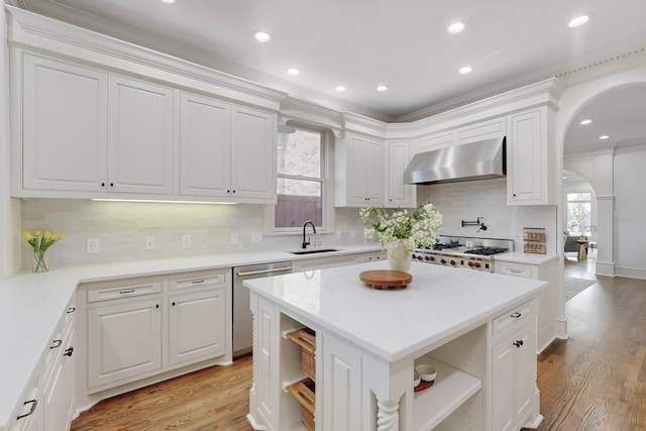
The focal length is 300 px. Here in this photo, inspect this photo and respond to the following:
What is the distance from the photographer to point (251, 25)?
2.50 metres

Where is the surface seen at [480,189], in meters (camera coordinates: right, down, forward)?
(2.11, -0.35, 4.00)

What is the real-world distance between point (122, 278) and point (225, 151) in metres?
1.38

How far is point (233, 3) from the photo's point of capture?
224cm

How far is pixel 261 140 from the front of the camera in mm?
3109

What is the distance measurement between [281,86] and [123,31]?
157cm

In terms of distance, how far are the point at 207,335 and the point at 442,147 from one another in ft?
11.3

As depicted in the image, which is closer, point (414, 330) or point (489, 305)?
point (414, 330)

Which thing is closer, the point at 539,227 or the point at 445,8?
the point at 445,8

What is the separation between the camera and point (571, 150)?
6.75 meters

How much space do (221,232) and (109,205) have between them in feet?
3.30

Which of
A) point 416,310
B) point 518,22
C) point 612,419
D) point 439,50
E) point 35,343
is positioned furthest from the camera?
point 439,50

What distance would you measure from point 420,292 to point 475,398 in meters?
0.56

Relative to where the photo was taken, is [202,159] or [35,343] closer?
[35,343]

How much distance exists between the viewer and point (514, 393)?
1662 millimetres

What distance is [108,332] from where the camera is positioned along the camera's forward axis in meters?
2.12

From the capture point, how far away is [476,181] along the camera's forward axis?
4.03 m

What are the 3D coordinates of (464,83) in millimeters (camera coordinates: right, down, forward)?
(1686, -1572, 3566)

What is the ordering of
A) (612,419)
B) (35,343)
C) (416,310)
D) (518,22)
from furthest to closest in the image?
(518,22) > (612,419) > (416,310) > (35,343)

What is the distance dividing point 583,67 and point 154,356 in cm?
477

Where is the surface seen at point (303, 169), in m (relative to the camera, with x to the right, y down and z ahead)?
(-0.26, -0.61, 3.93)

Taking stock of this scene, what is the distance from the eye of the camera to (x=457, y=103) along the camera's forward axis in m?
4.05

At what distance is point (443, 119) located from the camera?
12.7ft
